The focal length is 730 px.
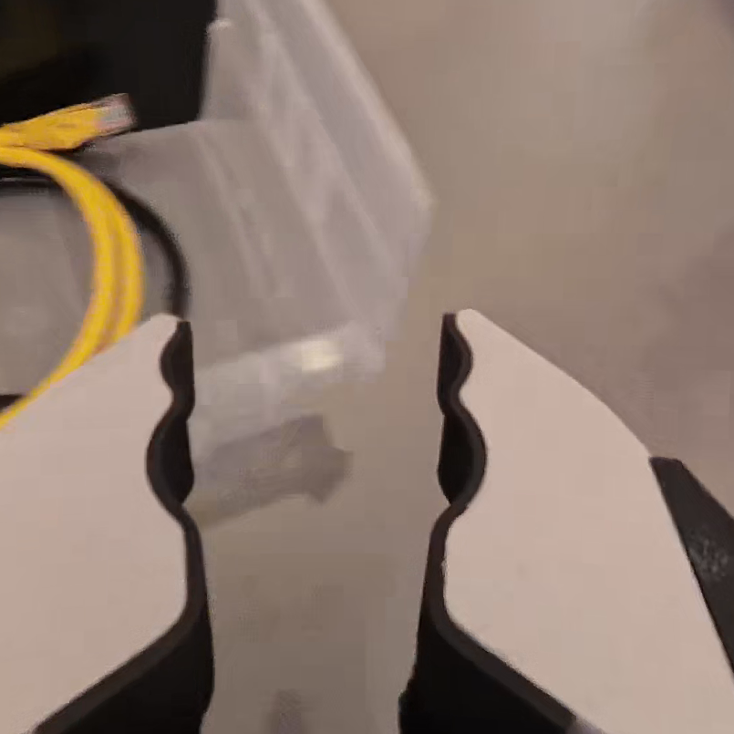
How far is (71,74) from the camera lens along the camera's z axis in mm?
265

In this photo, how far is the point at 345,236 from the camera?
226 millimetres

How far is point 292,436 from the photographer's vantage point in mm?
259

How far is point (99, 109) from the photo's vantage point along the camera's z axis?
25.9 centimetres

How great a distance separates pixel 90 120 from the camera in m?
0.26

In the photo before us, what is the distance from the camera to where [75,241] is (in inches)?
10.82

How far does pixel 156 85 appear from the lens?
28.6cm

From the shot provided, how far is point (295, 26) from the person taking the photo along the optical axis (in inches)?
8.72

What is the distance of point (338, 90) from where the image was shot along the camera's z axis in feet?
0.68
